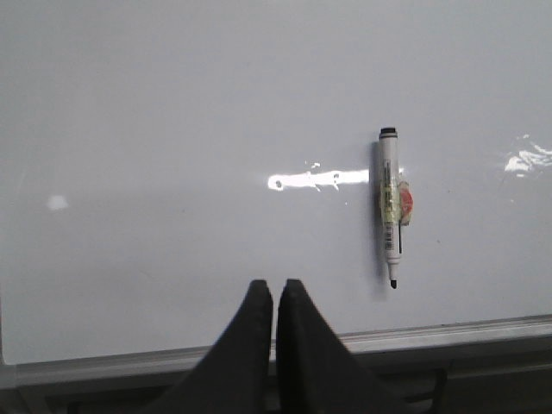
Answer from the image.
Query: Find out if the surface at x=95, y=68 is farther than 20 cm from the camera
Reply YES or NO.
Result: YES
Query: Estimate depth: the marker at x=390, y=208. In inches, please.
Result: It's 14.0 in away.
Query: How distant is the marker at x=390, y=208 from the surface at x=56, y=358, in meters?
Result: That's roughly 0.306 m.
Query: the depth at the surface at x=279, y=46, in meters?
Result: 0.378 m from the camera.
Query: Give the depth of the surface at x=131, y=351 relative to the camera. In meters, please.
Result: Around 0.364 m.
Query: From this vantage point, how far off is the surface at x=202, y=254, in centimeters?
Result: Looks like 36.9 cm.
